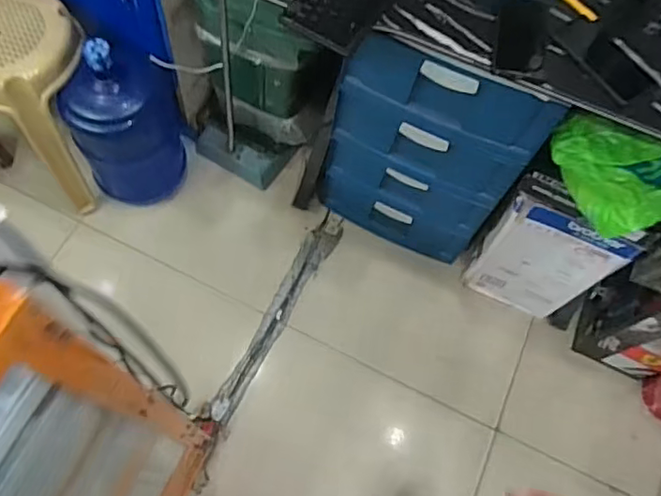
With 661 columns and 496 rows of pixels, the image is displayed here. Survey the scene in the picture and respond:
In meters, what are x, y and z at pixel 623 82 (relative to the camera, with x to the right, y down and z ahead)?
(0.499, -0.284, 1.004)

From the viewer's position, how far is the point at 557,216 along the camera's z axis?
121.1 cm

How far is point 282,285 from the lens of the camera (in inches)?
62.40

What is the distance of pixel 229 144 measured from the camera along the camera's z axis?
1.626m

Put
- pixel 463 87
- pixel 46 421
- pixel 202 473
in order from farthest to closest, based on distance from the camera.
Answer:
pixel 202 473, pixel 463 87, pixel 46 421

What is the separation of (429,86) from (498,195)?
1.063ft

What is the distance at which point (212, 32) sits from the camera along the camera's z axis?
1310 millimetres

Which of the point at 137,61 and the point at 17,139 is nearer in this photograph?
the point at 137,61

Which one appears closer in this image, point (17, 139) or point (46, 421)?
point (46, 421)

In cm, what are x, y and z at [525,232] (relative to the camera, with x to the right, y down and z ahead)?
(43.4, -3.6, 130.9)

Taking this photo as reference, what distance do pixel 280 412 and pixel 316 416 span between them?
8.8 centimetres

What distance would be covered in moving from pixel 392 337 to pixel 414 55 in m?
0.753

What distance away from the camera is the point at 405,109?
1145 millimetres

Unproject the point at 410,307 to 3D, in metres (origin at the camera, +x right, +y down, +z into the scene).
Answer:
(0.212, 0.157, 1.569)

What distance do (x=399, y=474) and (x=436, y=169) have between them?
2.381ft

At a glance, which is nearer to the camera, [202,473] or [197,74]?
[202,473]

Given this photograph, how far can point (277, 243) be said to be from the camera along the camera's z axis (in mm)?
1652

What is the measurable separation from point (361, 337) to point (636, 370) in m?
0.707

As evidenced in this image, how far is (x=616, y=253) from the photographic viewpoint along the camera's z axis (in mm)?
1217

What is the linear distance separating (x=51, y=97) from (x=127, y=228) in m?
0.455

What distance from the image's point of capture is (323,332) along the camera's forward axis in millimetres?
1521

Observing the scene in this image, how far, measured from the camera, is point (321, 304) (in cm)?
156.6

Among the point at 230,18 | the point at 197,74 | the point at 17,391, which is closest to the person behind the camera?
the point at 17,391
